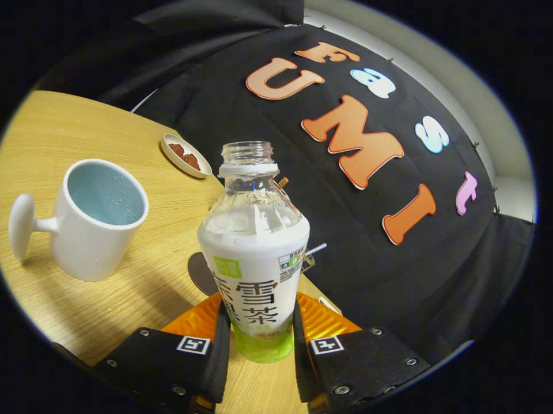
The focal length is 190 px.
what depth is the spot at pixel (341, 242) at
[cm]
Approximately 64.4 cm.
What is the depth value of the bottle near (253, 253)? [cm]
I'd estimate 7.1 cm.
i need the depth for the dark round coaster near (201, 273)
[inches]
Roughly 9.2 in from the viewpoint.
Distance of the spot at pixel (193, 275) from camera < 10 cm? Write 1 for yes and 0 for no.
0
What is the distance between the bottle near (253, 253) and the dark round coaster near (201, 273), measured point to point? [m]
Best guess: 0.207 m.
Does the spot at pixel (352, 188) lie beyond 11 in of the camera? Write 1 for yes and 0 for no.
1
